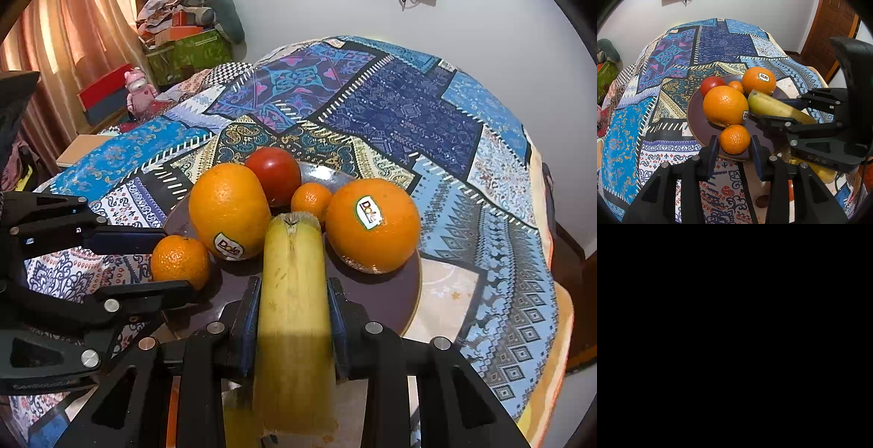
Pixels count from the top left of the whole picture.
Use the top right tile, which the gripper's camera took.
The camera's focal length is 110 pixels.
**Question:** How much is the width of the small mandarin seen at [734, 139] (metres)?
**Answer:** 0.036

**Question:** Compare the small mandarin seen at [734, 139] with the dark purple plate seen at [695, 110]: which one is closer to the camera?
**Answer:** small mandarin

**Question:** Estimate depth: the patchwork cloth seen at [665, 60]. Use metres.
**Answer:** 0.265

